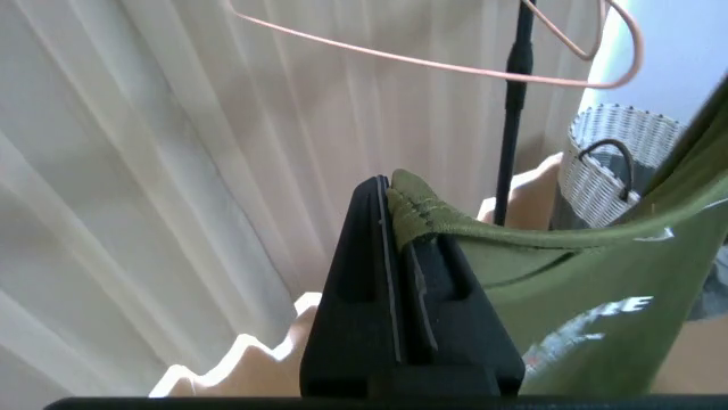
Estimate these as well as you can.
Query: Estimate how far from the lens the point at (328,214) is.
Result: approx. 1.019 m
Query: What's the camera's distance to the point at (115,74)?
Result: approx. 0.562 m
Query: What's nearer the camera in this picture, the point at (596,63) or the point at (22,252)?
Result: the point at (22,252)
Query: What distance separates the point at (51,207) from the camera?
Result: approx. 0.651 m
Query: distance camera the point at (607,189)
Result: approx. 0.801 m
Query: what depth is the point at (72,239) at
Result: approx. 0.700 m
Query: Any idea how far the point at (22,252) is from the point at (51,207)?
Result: approx. 0.111 m
